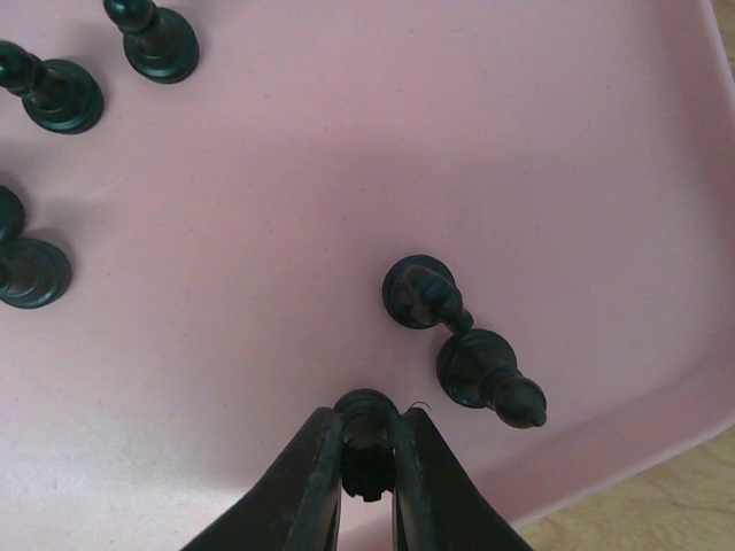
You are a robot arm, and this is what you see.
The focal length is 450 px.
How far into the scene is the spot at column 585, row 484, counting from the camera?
Estimated at 10.8 cm.
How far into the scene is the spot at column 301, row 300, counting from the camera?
Estimated at 10.8 cm.
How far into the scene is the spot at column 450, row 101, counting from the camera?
Estimated at 10.9 cm.
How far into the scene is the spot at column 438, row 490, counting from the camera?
Estimated at 6.1 cm.
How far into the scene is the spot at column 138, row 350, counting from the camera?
Estimated at 10.5 cm.
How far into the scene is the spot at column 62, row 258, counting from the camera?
Estimated at 10.0 cm.
